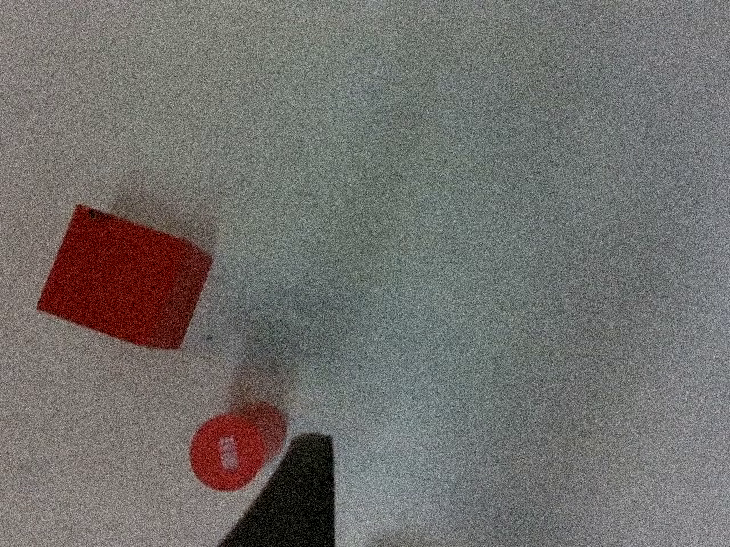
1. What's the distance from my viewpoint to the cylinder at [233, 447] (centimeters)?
I'd estimate 27.0 cm.
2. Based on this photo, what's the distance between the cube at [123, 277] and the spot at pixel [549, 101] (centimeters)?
They're about 21.5 cm apart.
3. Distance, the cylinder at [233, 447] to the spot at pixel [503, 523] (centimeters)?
13.2 cm
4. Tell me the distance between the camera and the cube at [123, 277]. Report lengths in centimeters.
Its depth is about 29.1 cm.
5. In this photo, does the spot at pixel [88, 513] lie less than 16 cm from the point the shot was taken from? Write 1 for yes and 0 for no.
0
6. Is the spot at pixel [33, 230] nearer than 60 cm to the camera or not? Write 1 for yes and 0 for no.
1
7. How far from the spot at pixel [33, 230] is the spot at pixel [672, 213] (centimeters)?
30.9 cm or so.
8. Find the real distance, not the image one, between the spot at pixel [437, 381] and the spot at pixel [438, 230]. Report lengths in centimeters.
It's about 7.2 cm.
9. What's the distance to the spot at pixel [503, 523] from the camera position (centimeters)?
31.8 cm, roughly.
